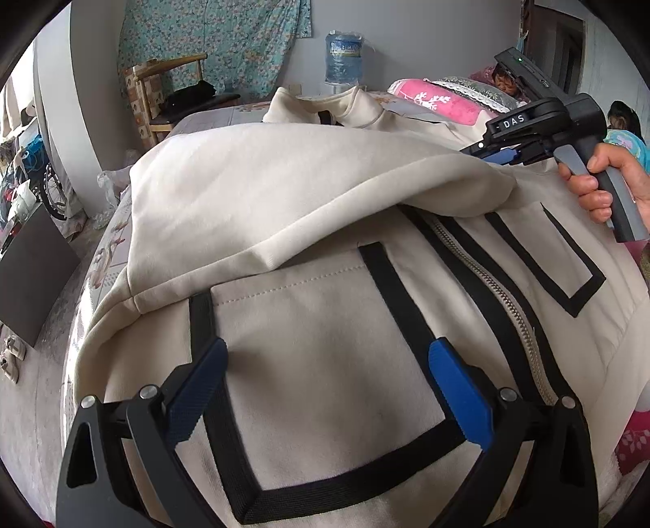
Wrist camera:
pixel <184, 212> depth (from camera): 15.0 cm
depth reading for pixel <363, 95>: 31.3 cm
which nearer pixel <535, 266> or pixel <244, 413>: pixel <244, 413>
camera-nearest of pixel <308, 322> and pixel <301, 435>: pixel <301, 435>
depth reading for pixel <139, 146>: 117.4 cm
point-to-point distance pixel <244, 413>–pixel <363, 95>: 41.4 cm
